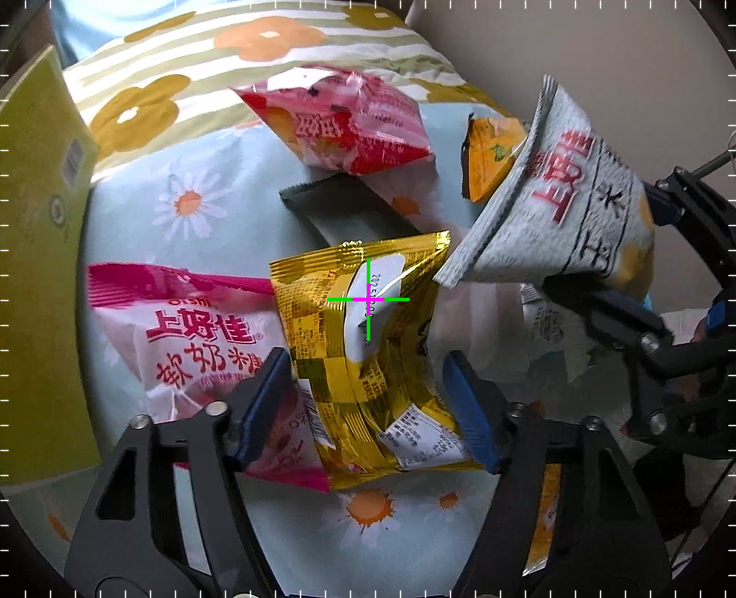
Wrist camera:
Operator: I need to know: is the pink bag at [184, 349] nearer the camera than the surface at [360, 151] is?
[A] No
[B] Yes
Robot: B
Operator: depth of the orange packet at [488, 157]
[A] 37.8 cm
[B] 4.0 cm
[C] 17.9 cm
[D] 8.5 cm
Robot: C
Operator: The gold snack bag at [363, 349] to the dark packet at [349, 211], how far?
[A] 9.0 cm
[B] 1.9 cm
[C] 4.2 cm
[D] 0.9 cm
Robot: A
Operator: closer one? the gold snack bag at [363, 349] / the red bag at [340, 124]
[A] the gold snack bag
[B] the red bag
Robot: A
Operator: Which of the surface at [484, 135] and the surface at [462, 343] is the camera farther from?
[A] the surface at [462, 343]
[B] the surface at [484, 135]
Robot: B
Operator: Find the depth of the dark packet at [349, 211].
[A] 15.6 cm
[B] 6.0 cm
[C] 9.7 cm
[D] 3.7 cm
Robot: A
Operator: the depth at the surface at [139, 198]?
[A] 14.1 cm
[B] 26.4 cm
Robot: A
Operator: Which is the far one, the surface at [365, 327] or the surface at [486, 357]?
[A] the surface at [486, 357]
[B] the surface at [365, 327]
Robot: A
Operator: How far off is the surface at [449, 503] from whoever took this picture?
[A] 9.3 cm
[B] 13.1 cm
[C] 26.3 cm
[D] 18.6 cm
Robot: B
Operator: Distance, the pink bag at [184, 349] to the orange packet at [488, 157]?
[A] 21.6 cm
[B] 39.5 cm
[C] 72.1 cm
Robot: A
